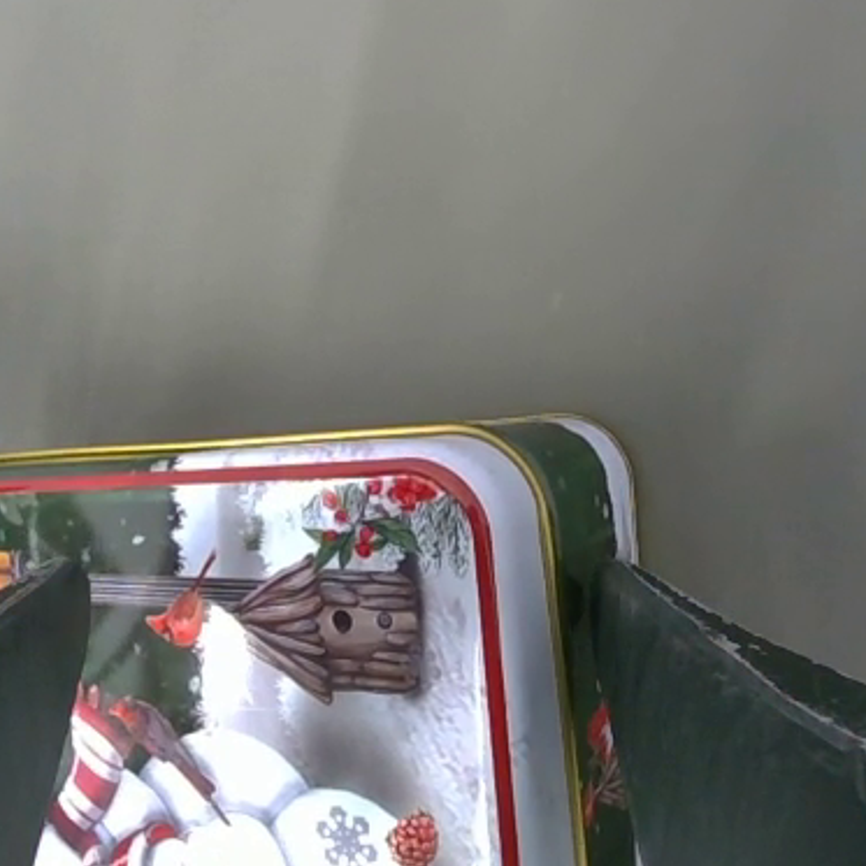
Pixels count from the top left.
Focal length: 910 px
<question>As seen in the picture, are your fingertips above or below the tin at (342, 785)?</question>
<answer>above</answer>
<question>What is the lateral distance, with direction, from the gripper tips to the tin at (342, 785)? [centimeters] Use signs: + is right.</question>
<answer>0.1</answer>
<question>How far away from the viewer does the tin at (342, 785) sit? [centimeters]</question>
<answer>14.0</answer>
